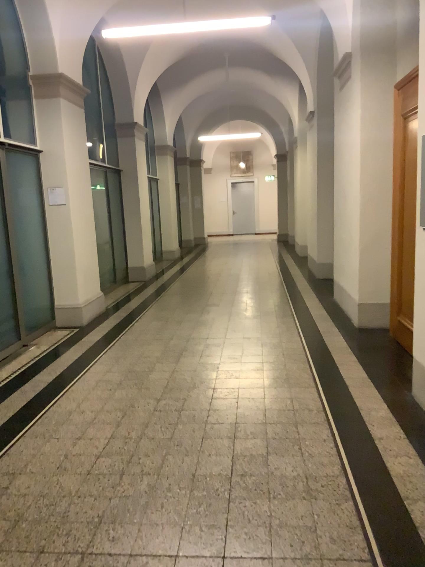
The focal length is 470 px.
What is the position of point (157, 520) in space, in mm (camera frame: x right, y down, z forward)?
(-255, 1139, 2217)

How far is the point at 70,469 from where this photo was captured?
105 inches

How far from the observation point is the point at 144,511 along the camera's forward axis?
2285 mm

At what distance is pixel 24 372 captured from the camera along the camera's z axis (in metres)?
4.27

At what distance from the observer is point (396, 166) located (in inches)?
175

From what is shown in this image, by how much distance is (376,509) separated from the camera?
221cm

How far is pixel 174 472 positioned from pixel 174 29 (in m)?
3.81

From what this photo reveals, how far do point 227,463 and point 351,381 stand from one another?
1.48m

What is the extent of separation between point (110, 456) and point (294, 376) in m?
1.71

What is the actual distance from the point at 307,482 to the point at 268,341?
8.00ft

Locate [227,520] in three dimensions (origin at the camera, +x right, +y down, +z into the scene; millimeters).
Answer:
(76, 1128, 2195)

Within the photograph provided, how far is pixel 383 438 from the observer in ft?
9.29

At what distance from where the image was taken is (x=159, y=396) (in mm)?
3637

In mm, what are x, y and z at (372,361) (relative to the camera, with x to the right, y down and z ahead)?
(1404, 733, 4145)

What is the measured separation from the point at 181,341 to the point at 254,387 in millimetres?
1423

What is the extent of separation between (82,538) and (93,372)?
216cm

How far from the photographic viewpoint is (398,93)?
14.3ft

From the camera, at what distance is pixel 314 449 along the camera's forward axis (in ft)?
9.06
